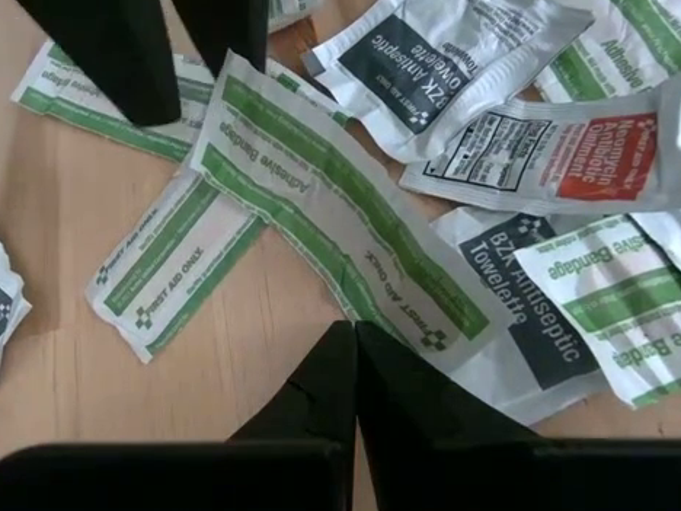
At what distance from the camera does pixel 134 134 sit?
0.465 feet

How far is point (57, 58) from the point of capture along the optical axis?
6.20 inches

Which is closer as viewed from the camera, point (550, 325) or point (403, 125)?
point (550, 325)

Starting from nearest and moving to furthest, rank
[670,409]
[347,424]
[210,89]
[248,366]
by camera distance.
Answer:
1. [347,424]
2. [670,409]
3. [248,366]
4. [210,89]

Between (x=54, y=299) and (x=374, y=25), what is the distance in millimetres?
121

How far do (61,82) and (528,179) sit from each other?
0.152 meters

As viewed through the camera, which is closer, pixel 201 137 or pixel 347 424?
pixel 347 424

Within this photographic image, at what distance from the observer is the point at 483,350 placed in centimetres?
10.0

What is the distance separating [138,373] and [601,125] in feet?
0.418

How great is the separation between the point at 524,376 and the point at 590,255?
0.028 meters

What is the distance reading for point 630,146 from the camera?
102 mm

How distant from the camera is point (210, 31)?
110mm

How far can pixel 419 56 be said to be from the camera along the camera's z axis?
0.124 metres

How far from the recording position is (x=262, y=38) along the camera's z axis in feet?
0.358

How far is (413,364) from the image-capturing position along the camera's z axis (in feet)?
0.264

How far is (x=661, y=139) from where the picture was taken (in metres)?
0.101

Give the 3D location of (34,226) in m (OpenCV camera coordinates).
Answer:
(-0.097, -0.009, 0.143)

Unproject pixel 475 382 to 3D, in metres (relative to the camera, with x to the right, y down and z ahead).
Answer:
(0.028, 0.027, 0.100)

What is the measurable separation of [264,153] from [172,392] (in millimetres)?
66

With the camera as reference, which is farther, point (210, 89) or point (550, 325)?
point (210, 89)

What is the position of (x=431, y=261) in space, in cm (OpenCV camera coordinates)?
(1.9, 0.1, 9.9)

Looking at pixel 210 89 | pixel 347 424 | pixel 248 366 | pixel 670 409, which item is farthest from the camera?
pixel 210 89

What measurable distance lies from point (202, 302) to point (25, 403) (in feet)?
0.199
